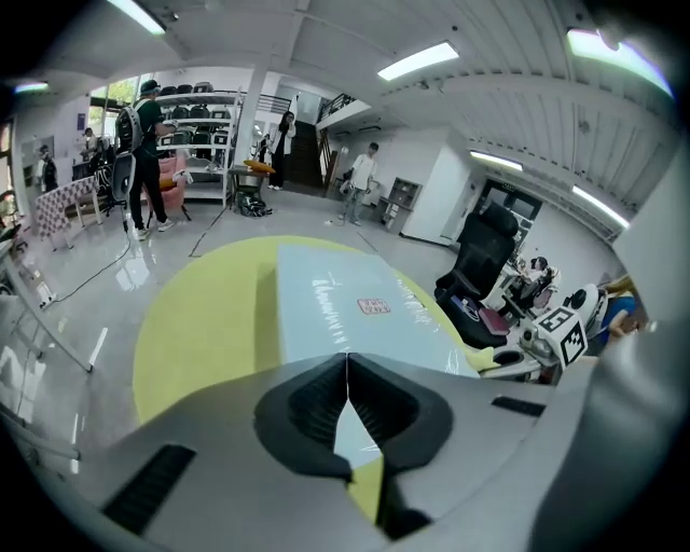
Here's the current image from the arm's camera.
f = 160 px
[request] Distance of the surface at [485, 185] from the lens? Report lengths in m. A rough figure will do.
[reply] Its depth is about 3.73 m.
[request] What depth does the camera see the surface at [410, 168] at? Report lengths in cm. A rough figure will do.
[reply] Roughly 337 cm.
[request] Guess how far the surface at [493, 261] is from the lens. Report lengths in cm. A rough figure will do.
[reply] Maybe 92 cm.
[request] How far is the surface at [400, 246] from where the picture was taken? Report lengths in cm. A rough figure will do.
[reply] The depth is 320 cm.
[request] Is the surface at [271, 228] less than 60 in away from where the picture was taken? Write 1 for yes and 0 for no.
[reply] 0
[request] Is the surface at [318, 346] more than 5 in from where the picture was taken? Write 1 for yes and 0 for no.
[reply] 1
